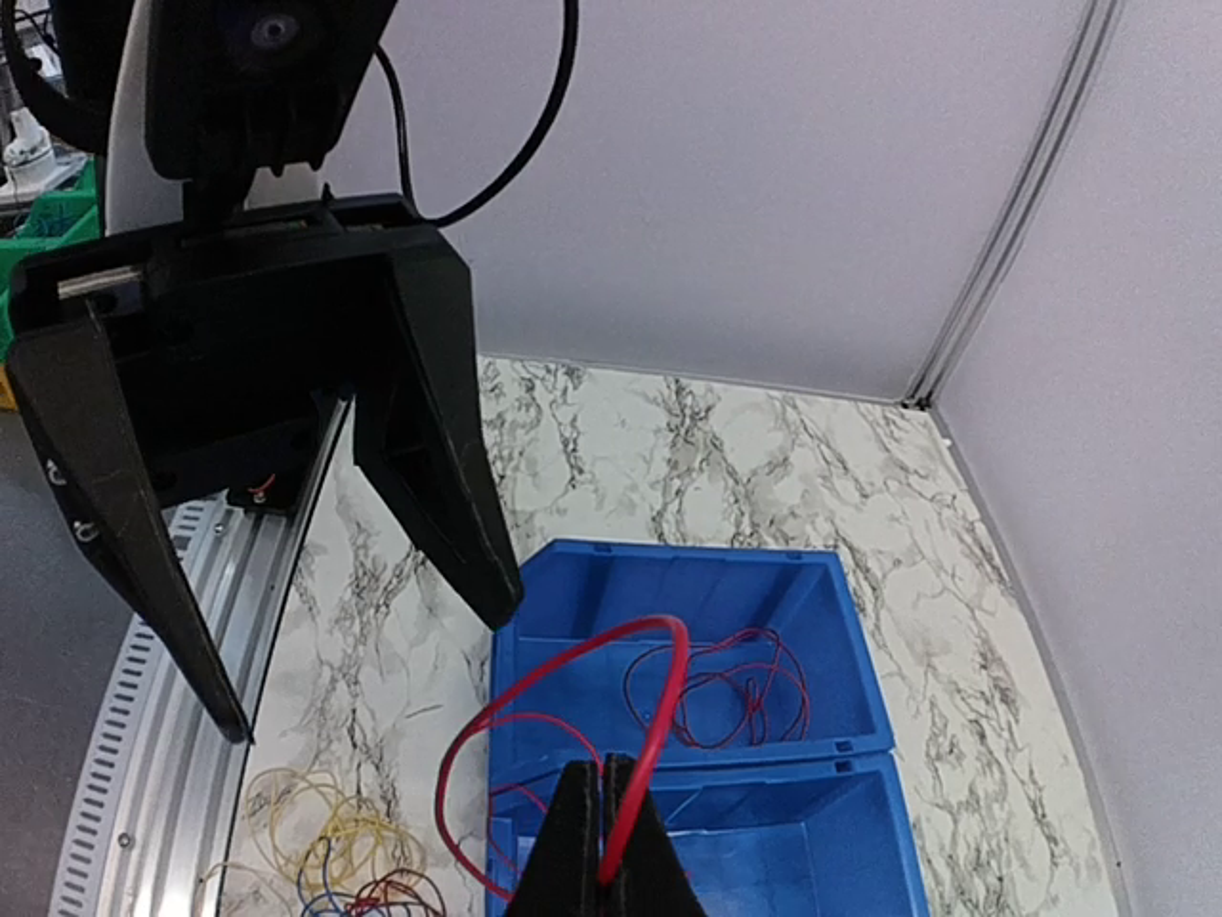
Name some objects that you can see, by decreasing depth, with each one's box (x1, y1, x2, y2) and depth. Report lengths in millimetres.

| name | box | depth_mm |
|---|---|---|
| blue plastic bin | [489, 541, 894, 787] | 442 |
| blue plastic bin | [489, 755, 928, 917] | 379 |
| yellow cable | [197, 768, 426, 917] | 354 |

